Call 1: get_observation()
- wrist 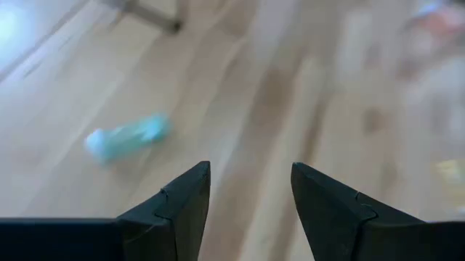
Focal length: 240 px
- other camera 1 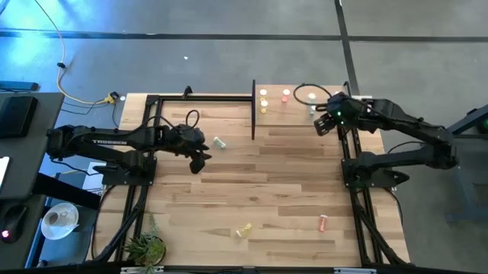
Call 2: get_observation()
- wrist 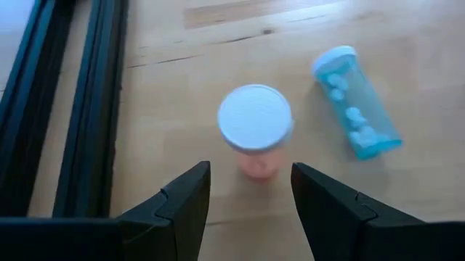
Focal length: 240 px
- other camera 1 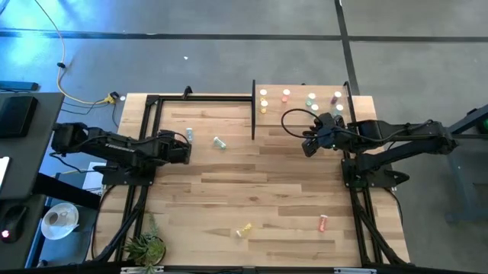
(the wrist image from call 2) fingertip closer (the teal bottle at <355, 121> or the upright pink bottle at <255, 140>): the upright pink bottle
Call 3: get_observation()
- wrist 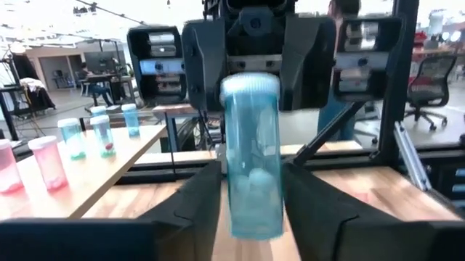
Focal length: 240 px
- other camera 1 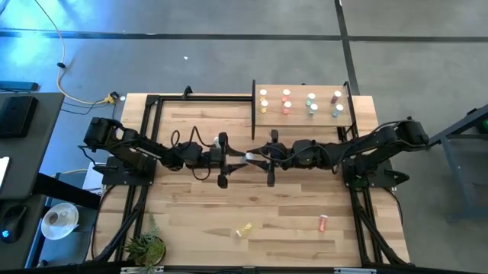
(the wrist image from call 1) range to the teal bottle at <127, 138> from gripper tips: 15.7 centimetres
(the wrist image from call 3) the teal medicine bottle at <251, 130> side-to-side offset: 0.3 centimetres to the left
